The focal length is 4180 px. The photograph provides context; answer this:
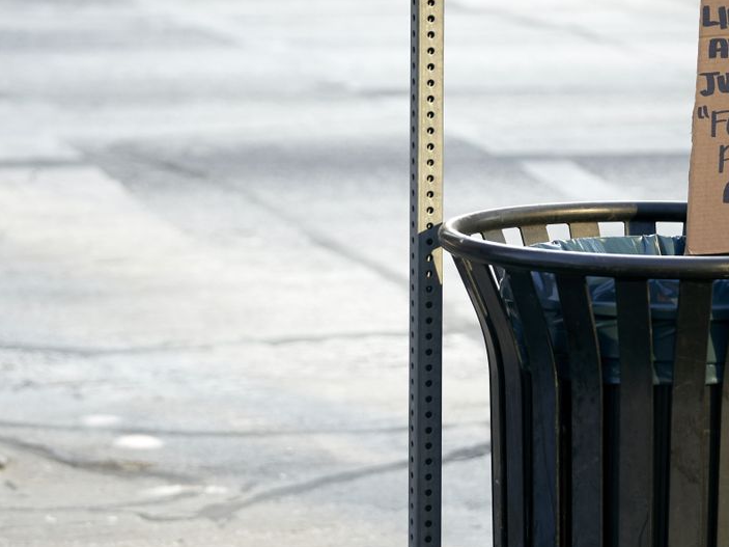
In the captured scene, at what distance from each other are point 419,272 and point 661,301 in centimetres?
133

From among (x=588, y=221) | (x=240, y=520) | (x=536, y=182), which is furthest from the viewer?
(x=536, y=182)

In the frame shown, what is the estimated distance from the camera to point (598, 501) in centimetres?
819

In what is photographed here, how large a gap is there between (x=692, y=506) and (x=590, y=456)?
0.76ft

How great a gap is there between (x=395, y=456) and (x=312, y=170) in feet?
29.7

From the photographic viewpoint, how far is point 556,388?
820 centimetres

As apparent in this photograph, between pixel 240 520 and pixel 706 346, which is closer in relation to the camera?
pixel 706 346

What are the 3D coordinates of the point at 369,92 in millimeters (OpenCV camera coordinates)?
(34, -1198, 27776)

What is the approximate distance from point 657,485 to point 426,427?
125cm

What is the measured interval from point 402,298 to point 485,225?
888 cm

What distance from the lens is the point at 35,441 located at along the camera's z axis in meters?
14.0

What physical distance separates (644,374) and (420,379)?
134 cm

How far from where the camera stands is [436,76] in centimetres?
915

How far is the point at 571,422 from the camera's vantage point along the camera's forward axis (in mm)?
8207

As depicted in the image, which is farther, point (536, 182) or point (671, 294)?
point (536, 182)

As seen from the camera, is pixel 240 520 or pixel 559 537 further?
pixel 240 520

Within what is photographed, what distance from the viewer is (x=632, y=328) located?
7912 millimetres

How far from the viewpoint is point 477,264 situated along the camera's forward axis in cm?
831

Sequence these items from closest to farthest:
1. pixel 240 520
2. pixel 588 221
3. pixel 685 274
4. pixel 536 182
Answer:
pixel 685 274 → pixel 588 221 → pixel 240 520 → pixel 536 182

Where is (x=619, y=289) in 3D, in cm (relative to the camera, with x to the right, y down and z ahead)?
(48, 3, 784)

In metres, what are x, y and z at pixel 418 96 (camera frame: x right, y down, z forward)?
(0.12, -0.39, 9.09)

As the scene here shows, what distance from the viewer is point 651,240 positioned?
9.12 meters

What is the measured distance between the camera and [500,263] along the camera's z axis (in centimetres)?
805
